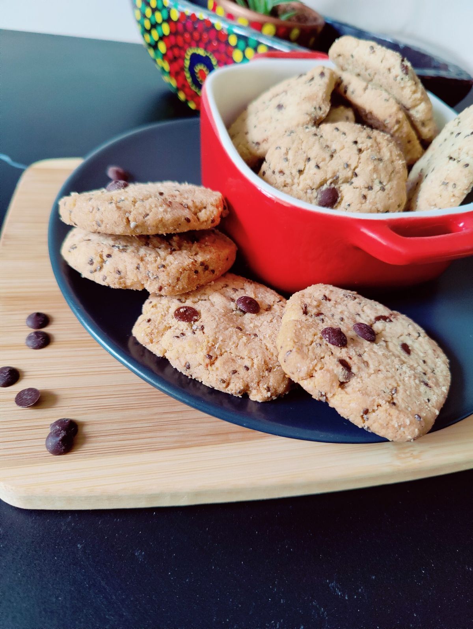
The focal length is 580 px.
Which of these two is further from the camera: the red dish handle at (291, 54), the cookie with chocolate chips at (364, 361)? -> the red dish handle
Determine the length of the chocolate chip cookie at (150, 259). -> 64 mm
Can you estimate how long the cookie with chocolate chips at (364, 361) is? -> 64 mm
